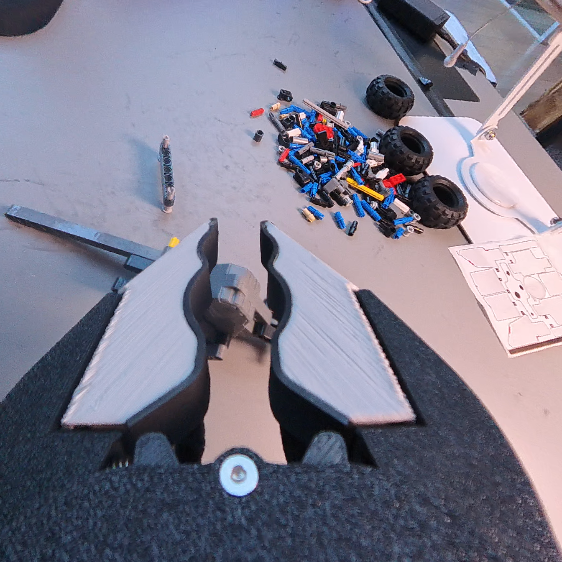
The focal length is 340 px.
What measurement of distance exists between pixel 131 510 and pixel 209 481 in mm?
11

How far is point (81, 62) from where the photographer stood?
0.259 metres

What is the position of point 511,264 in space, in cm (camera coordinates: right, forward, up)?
(22.3, 36.4, 1.9)

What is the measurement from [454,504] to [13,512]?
67mm

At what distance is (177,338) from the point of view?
0.079m

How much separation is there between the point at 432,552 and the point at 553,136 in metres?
2.279

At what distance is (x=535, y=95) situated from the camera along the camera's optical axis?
2.561 metres

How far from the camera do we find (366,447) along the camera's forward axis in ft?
0.211

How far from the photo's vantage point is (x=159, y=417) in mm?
65

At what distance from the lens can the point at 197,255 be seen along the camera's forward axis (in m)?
0.108

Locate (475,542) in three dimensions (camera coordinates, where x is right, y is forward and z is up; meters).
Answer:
(0.025, 0.051, -0.035)

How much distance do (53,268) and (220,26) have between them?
33.6 cm

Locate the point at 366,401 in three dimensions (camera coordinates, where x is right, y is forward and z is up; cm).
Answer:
(1.6, 7.1, -2.3)

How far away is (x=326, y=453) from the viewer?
2.41 inches

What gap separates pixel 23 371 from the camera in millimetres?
165

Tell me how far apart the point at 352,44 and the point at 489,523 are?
53.9cm

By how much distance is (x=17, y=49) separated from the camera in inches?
9.39

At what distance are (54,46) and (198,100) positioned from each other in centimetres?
12.9
